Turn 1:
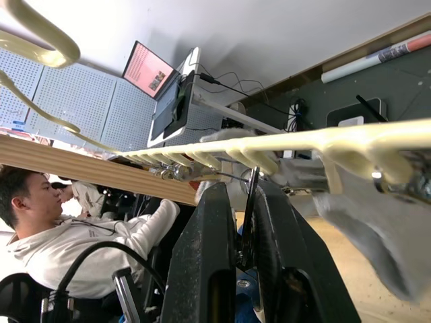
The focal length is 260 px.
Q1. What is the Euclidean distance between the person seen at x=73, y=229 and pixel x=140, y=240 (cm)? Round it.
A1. 25

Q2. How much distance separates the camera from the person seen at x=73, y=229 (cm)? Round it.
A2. 97

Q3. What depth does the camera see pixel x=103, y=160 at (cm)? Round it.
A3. 48

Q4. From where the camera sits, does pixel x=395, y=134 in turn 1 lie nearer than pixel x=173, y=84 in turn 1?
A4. Yes

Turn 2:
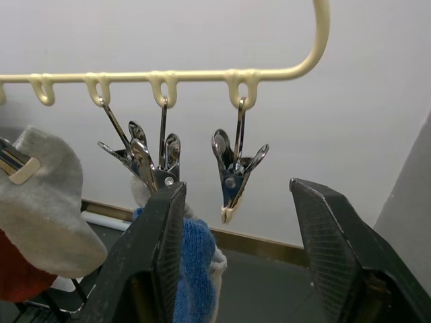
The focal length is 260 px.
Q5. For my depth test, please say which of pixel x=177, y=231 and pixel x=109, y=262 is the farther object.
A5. pixel x=177, y=231

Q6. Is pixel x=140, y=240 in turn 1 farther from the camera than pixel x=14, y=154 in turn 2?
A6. Yes

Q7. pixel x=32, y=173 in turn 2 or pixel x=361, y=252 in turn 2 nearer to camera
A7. pixel x=361, y=252 in turn 2

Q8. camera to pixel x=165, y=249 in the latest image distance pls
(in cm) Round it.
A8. 7

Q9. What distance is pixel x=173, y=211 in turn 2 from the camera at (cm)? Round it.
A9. 8

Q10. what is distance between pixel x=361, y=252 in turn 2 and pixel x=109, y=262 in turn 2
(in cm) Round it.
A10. 6

